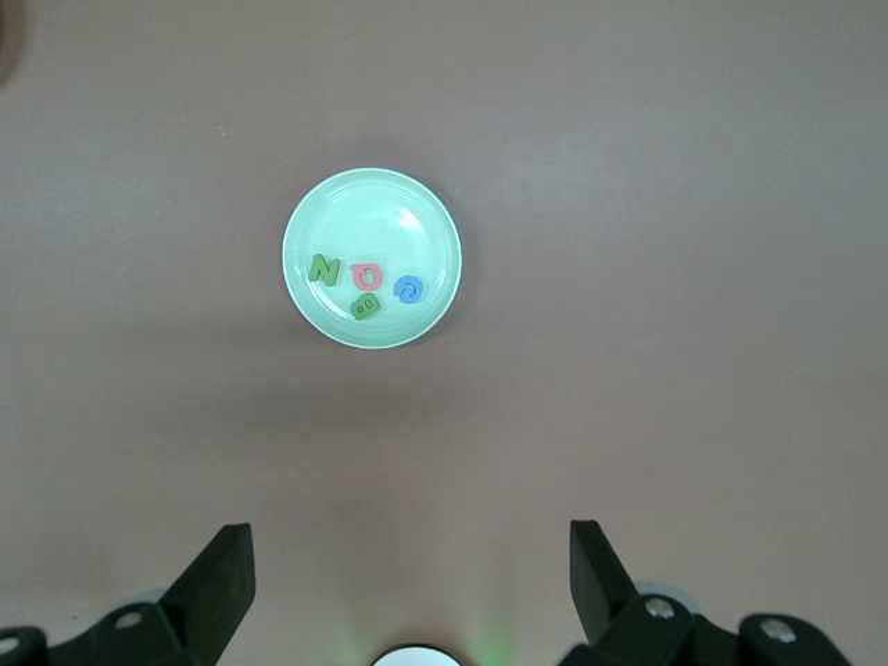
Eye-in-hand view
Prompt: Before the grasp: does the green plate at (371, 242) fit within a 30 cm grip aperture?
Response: Yes.

